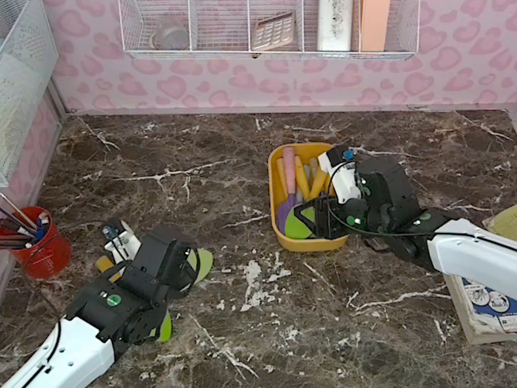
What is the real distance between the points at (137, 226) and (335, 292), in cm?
42.8
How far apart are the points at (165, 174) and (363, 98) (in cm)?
53.4
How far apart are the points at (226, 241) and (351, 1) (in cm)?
53.5
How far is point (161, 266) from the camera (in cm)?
60.5
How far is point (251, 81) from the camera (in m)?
1.214
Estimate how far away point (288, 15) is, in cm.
100.4
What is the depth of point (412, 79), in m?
1.213
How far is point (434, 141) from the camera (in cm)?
117.4
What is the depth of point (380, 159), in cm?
73.2
